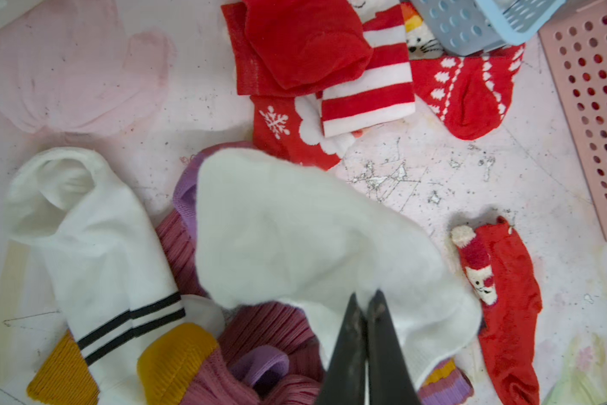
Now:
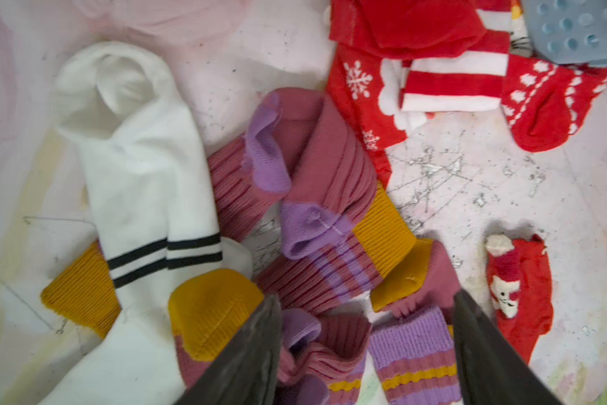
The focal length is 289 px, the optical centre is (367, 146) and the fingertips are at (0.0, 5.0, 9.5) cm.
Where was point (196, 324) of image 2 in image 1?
[154, 381]
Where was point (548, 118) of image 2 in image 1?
[474, 106]
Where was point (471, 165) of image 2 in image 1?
[415, 167]
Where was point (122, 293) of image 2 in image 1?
[94, 369]
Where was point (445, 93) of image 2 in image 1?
[360, 111]
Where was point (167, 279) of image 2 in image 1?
[135, 346]
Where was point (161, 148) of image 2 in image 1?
[107, 229]
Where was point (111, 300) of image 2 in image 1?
[91, 379]
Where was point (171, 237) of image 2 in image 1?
[131, 306]
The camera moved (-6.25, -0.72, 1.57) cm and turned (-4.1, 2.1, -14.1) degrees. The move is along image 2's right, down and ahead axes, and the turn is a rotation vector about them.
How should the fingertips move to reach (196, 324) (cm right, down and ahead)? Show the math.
Match in image 1: (154, 381)
Lens distortion: small
With the camera's turn undone = (154, 381) rotated by (4.1, -2.1, 14.1) degrees = (100, 297)
Shift in x = 100 - 196 = -96 px
Pixels from centre = 100 - 367 = -267 px
Depth = (focal length * move right - pixels from centre * move ahead) / shift = (289 * (-6.25) - (-267) * 1.57) / (-96) = (-1806.25 - (-419.19)) / (-96) = -1387.06 / (-96) = 14.4 cm
Right of the camera: about -8.5 cm
Down from the camera: about 8.3 cm
From the fingertips = (right, down, depth) - fingertips = (-8.5, 8.3, 14.4) - (0.0, 5.0, 9.5) = (-8.5, 3.3, 4.9) cm
Between the fingers? no
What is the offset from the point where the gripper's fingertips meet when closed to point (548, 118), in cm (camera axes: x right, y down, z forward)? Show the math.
Match in image 1: (474, 106)
Lens distortion: small
With the camera's turn undone = (474, 106) rotated by (4.1, -2.1, 14.1) degrees = (472, 112)
Shift in x = 472 - 548 = -76 px
Pixels from centre = 472 - 367 = 105 px
Depth = (focal length * move right - pixels from centre * move ahead) / shift = (289 * (-6.25) - 105 * 1.57) / (-76) = (-1806.25 - 164.85) / (-76) = -1971.1 / (-76) = 25.9 cm
Right of the camera: about 16.3 cm
Down from the camera: about -2.3 cm
From the fingertips = (right, down, depth) - fingertips = (16.3, -2.3, 25.9) - (0.0, 5.0, 9.5) = (16.3, -7.3, 16.4) cm
Between the fingers? no
